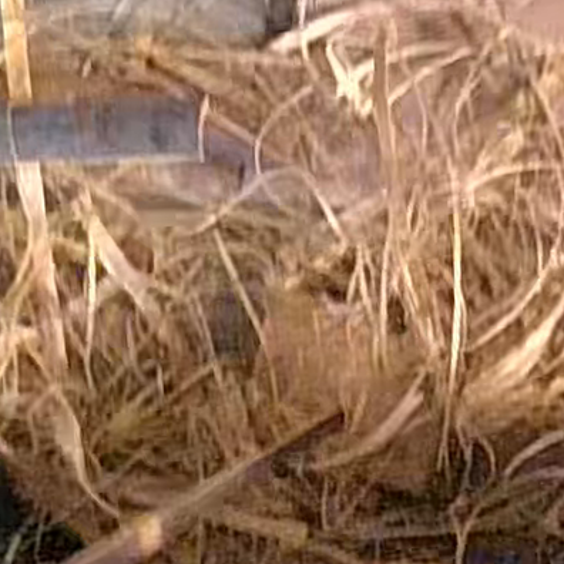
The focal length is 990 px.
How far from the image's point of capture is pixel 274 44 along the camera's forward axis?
2.662 feet

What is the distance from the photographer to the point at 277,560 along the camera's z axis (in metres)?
0.761

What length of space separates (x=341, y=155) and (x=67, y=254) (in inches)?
9.41

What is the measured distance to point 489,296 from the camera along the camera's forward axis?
749 millimetres

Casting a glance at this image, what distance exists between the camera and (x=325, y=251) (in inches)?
32.26

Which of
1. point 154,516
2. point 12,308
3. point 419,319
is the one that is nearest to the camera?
point 154,516

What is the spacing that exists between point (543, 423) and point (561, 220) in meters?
0.150

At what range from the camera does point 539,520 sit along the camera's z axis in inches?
28.89

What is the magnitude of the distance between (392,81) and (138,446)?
1.126 ft

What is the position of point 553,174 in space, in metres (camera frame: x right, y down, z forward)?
(0.198, -0.077, 0.738)

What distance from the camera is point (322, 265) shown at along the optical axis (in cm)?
81.9

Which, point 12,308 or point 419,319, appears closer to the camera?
point 419,319

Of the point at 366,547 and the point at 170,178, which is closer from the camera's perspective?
the point at 366,547

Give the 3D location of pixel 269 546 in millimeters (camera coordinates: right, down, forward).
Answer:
(-9, 206, 761)

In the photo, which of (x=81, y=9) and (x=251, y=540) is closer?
(x=251, y=540)

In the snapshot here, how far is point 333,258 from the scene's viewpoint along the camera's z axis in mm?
822

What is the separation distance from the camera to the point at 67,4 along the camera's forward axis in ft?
2.830

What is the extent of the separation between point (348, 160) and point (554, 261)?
7.20 inches

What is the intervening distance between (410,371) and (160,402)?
207mm

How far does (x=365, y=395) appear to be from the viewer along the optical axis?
0.751 m

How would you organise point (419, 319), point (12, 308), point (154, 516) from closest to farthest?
point (154, 516)
point (419, 319)
point (12, 308)

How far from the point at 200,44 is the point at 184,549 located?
0.407 metres

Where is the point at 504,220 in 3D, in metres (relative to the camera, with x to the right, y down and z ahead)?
(0.166, -0.045, 0.753)
